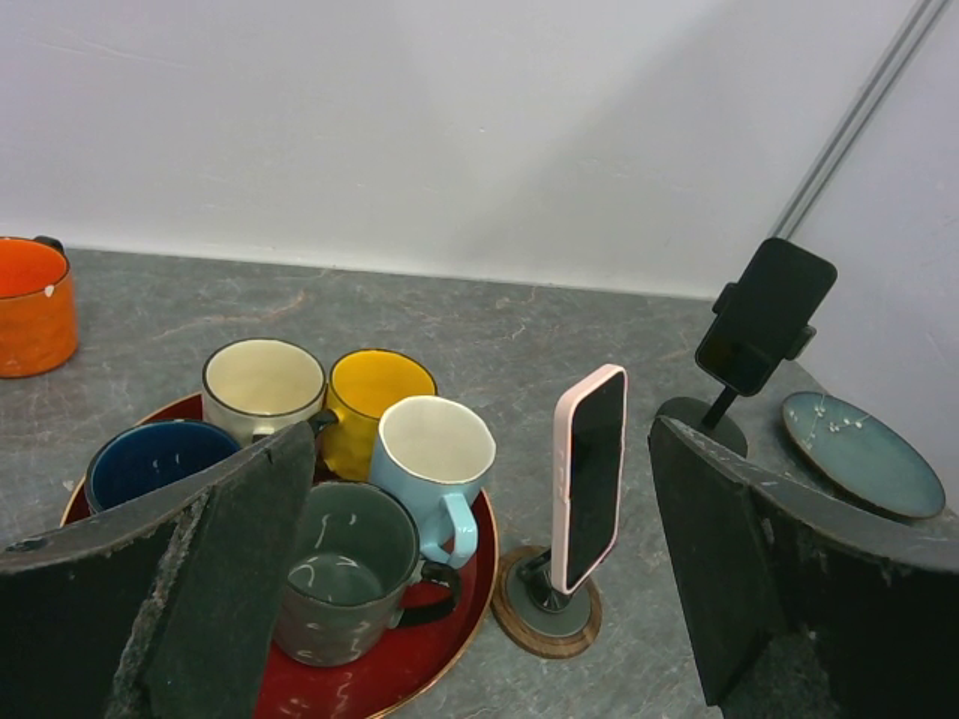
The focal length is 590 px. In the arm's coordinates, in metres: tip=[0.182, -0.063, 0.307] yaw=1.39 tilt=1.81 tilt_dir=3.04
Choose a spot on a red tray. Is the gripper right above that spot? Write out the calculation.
Red tray: at (411, 659)
Going straight down, the gripper lands: below the image
Gap right in the image ~ 0.036 m
Gap up in the image ~ 0.089 m
Image right, in the arm's axes = (cos(yaw), sin(yaw)) = (cos(1.39), sin(1.39)) = (0.180, 0.984)
Image up, in the arm's axes = (-sin(yaw), cos(yaw)) = (-0.984, 0.180)
Move = gap right * image right + gap up * image up = 0.036 * (0.180, 0.984) + 0.089 * (-0.984, 0.180) = (-0.081, 0.051) m
Target = tip + move = (0.182, -0.063) + (-0.081, 0.051) = (0.101, -0.012) m
Length of the move = sqrt((-0.081)**2 + 0.051**2) = 0.096 m
Lined up (within 0.02 m)? 0.096 >= 0.02, so no
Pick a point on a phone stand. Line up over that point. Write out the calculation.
Phone stand: at (555, 625)
Going straight down, the gripper lands: below the image
Gap right in the image ~ 0.141 m
Gap up in the image ~ 0.129 m
Image right, in the arm's axes = (cos(yaw), sin(yaw)) = (cos(1.39), sin(1.39)) = (0.180, 0.984)
Image up, in the arm's axes = (-sin(yaw), cos(yaw)) = (-0.984, 0.180)
Move = gap right * image right + gap up * image up = 0.141 * (0.180, 0.984) + 0.129 * (-0.984, 0.180) = (-0.102, 0.162) m
Target = tip + move = (0.182, -0.063) + (-0.102, 0.162) = (0.080, 0.099) m
Length of the move = sqrt((-0.102)**2 + 0.162**2) = 0.191 m
Already lined up (within 0.02 m)? 0.191 >= 0.02, so no
